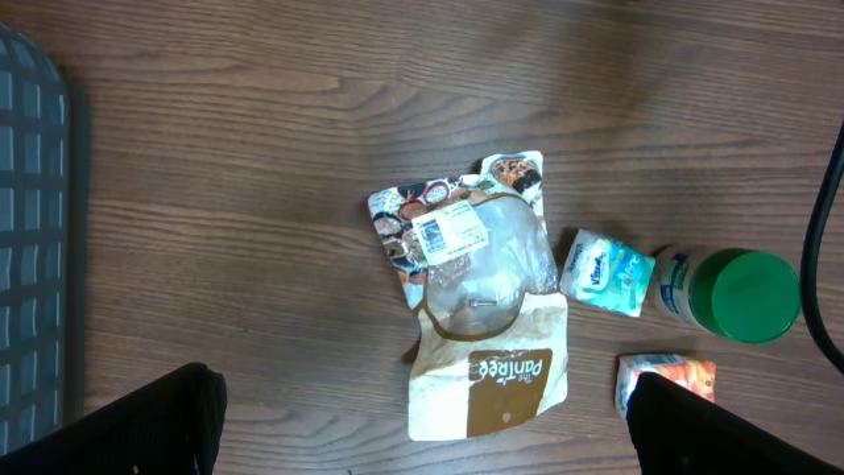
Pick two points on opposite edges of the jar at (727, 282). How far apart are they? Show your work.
True size ≈ 6.1 cm
Opposite edges: (719, 334), (733, 248)
Size in the image = sqrt((733 - 719)^2 + (334 - 248)^2) = 87 px
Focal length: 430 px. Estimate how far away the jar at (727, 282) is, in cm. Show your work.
Depth = focal length * true size / size in the image = 430 * 6.1 / 87 = 30.1 cm
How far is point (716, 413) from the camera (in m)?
0.072
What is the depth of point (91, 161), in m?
0.349
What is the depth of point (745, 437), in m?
0.065
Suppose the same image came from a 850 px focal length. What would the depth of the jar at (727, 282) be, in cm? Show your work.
Depth = focal length * true size / size in the image = 850 * 6.1 / 87 = 59.6 cm
